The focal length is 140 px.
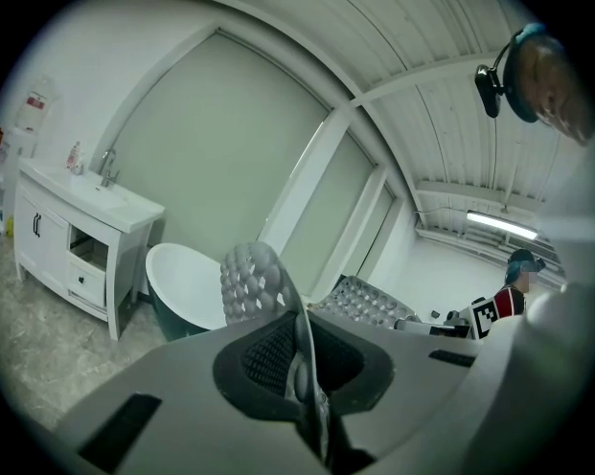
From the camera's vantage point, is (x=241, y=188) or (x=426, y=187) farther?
(x=426, y=187)

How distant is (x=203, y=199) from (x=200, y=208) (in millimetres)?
75

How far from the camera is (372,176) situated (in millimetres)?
1887

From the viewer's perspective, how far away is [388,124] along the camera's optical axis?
1.342 meters

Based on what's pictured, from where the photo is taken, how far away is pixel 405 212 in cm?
239.4

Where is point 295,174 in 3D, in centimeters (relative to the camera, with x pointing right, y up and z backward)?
(-1.8, 59.7, -130.8)

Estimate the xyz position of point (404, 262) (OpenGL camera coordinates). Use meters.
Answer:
(2.558, -0.603, -2.966)

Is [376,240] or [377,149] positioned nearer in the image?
[377,149]

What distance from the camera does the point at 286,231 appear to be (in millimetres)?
1324

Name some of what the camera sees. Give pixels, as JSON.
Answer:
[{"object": "bubbled mat", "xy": [249, 280]}]

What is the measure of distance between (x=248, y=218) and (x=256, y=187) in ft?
0.964

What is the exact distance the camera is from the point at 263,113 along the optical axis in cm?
105.9

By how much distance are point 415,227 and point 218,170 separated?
3.855 meters

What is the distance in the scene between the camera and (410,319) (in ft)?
0.721

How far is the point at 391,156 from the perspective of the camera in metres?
1.773

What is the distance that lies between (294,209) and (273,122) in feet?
2.808

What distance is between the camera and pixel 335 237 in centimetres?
186.2

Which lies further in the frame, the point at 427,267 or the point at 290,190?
the point at 427,267
